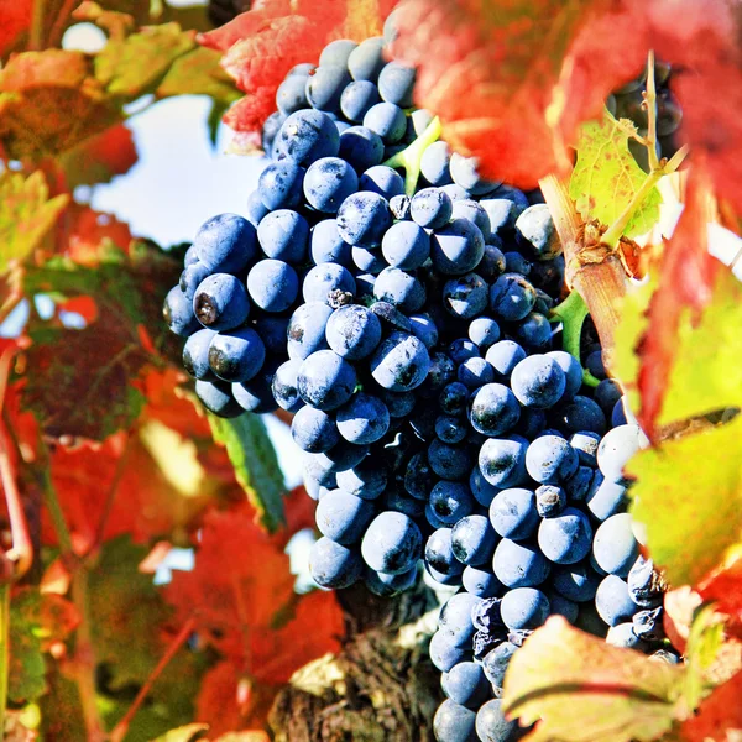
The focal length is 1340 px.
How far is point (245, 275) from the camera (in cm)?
37.5
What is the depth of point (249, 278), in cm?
36.8
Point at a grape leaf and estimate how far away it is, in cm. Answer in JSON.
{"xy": [252, 600], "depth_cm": 48.5}
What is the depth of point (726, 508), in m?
0.31
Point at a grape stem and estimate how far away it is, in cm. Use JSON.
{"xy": [573, 328], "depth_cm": 37.3}
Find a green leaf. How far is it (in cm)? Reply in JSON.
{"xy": [610, 177], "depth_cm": 37.4}
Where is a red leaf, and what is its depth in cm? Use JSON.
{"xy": [674, 297], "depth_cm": 27.5}
